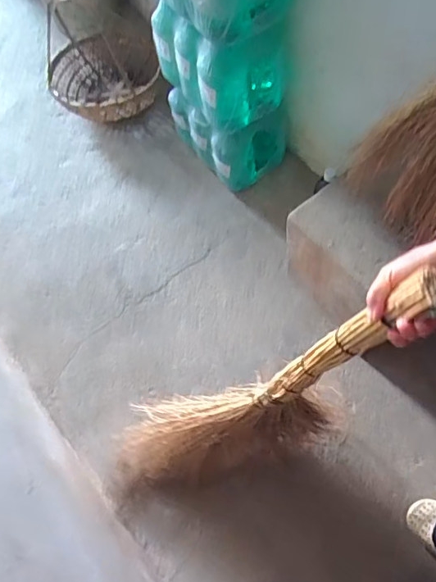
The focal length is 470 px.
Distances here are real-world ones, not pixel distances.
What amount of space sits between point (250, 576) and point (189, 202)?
100.8cm

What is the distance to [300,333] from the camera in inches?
50.17

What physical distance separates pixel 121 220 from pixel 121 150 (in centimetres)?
25.7

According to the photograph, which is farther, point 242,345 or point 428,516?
point 242,345

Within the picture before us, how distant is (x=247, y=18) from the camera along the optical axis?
1.041 m

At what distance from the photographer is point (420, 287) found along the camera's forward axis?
1.393ft

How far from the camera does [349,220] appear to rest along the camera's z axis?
104.1cm

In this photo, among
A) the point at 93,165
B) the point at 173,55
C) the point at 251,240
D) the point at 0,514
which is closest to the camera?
the point at 0,514

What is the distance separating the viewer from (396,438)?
1110 millimetres

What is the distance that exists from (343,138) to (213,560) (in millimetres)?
1150

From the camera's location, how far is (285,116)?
129.2cm

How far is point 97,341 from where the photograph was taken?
4.355ft

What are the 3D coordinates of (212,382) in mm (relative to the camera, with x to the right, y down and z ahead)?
(-6, 239, 1261)

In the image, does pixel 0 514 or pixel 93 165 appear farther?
pixel 93 165

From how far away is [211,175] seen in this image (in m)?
1.490

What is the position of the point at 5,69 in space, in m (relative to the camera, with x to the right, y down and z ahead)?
(-0.728, -0.780, 1.784)

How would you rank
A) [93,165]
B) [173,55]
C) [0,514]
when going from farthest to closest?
[93,165], [173,55], [0,514]

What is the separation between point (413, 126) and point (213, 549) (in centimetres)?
97.9

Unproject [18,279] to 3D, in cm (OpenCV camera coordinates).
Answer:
(-54.2, -3.5, 141.8)

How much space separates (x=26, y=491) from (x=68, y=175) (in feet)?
3.368

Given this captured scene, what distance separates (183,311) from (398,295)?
0.908m

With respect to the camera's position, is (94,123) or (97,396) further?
(94,123)

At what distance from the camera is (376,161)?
0.850 metres
